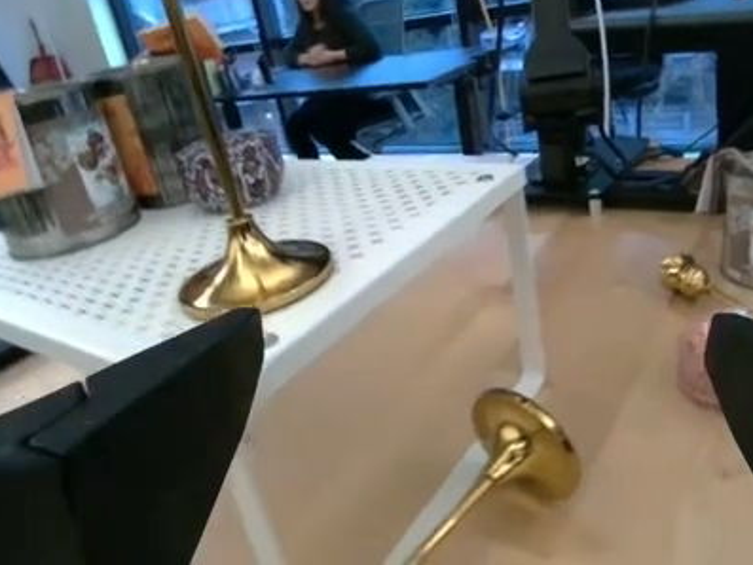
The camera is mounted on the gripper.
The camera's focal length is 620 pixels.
The gap between the jaw tips and the candle stick holder at (270, 272) is about 6.5 inches.
